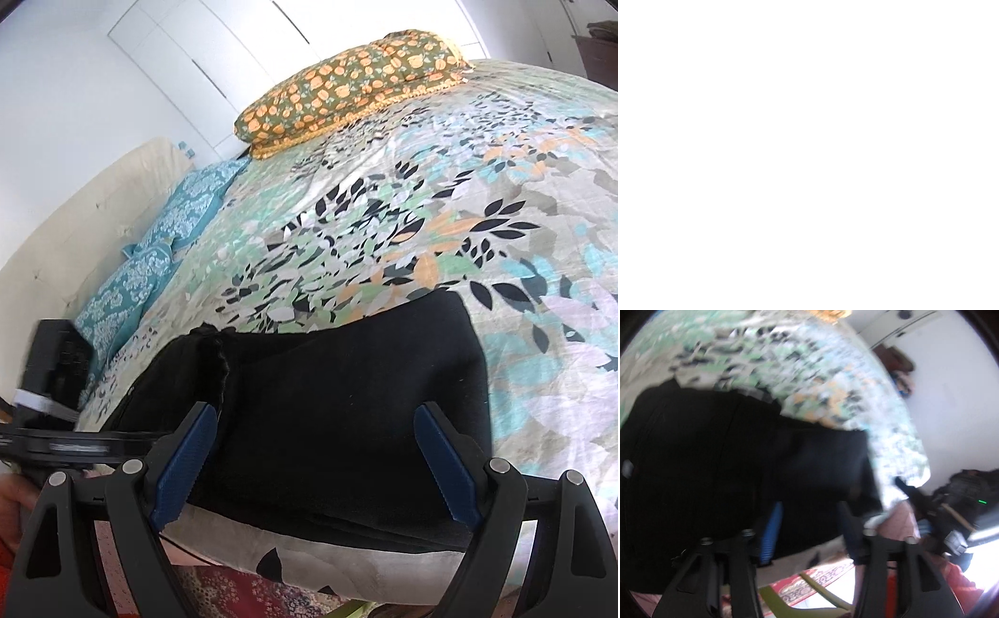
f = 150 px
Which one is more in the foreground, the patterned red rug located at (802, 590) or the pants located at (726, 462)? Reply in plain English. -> Of the pants located at (726, 462) and the patterned red rug located at (802, 590), the one nearer the lens is the pants.
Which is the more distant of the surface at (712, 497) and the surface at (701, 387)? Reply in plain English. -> When the surface at (712, 497) and the surface at (701, 387) are compared by camera distance, the farther is the surface at (701, 387).
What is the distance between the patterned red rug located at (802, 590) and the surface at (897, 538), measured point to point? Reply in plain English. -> The straight-line distance between the patterned red rug located at (802, 590) and the surface at (897, 538) is 613 millimeters.
